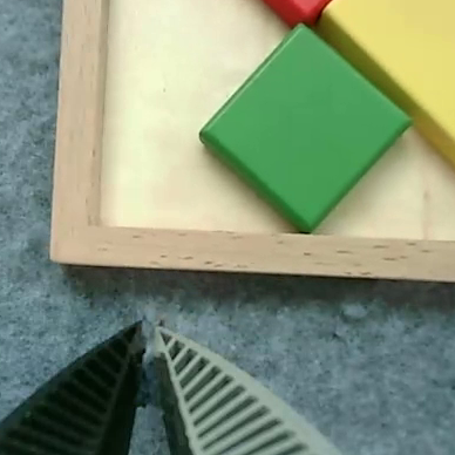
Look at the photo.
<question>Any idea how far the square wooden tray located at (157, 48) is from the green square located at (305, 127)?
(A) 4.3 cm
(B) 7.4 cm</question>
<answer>A</answer>
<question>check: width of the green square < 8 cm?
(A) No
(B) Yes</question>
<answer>B</answer>
